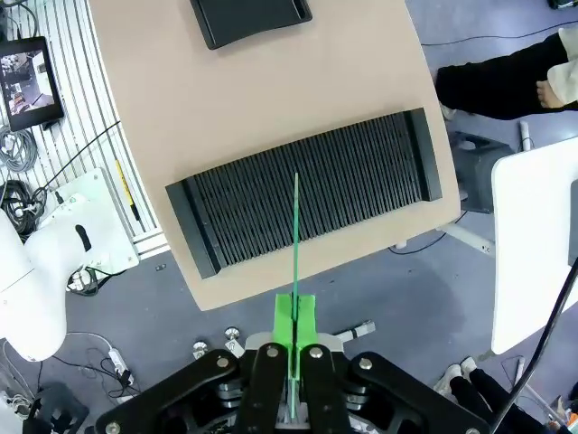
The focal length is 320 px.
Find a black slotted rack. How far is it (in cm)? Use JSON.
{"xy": [361, 181], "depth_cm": 58.4}
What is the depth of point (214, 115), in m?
0.54
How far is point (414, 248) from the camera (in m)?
1.66
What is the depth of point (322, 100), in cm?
56.0
